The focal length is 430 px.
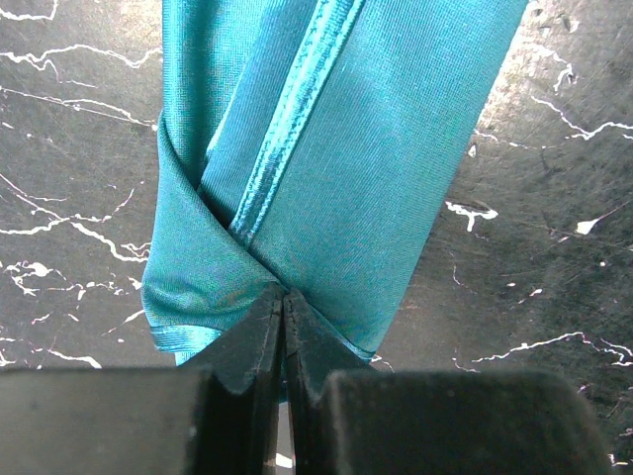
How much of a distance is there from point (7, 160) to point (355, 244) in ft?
0.426

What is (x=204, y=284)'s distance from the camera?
139mm

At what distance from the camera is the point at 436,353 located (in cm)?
15.9

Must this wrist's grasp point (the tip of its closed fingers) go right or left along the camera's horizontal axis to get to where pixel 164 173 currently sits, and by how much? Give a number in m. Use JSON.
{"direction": "left", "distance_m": 0.037}

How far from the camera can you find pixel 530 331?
0.152 metres

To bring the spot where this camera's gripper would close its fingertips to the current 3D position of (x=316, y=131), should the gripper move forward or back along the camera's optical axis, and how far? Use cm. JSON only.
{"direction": "back", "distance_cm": 2.7}

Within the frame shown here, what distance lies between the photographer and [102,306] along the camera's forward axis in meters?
0.167

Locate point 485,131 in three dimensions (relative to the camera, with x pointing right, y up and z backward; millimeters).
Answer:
(50, 32, -130)

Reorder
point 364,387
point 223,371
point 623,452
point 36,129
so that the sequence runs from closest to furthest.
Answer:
point 364,387, point 223,371, point 36,129, point 623,452

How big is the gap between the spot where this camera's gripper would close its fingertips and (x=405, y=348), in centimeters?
5.1

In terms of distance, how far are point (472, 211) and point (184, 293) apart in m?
0.098

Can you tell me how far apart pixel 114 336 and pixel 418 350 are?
0.122 m

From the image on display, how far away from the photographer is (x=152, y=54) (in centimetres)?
13.1

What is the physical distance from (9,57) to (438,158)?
0.143 meters

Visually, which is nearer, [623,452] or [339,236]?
[339,236]

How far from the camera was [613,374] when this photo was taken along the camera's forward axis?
0.507ft

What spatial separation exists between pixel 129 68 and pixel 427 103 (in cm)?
9.3

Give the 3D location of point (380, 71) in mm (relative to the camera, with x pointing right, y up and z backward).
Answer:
(17, 44, -114)

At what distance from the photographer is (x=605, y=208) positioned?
0.135 meters

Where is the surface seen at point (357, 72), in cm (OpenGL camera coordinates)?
(1.1, 4.4, -11.5)

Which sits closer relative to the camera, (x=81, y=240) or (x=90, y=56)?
(x=90, y=56)

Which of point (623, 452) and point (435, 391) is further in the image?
point (623, 452)

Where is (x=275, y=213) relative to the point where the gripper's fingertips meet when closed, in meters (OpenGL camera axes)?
(-0.001, 0.027, 0.017)

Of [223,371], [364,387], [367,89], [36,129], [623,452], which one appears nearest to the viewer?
[364,387]

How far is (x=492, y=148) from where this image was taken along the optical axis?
132mm

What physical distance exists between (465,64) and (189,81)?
78 mm

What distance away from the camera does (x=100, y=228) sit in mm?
155
